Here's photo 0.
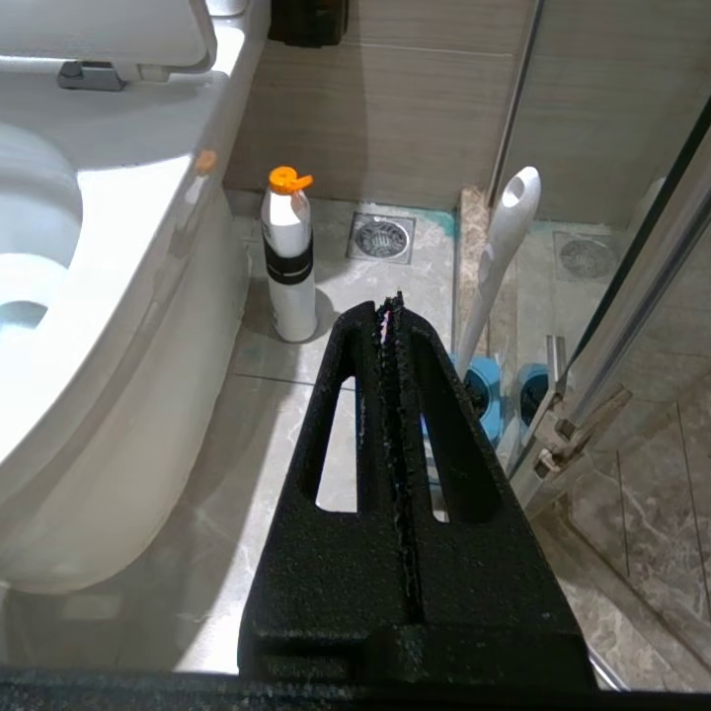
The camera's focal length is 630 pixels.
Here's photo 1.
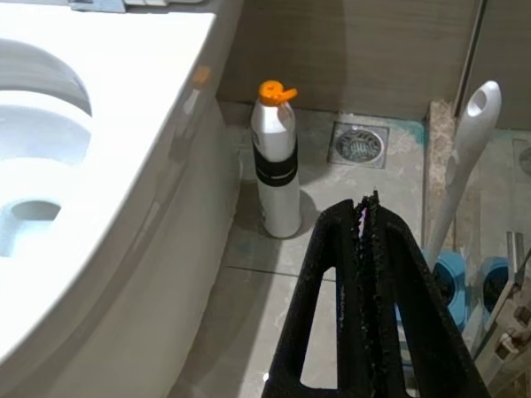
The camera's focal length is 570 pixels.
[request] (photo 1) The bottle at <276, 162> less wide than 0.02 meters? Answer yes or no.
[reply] No.
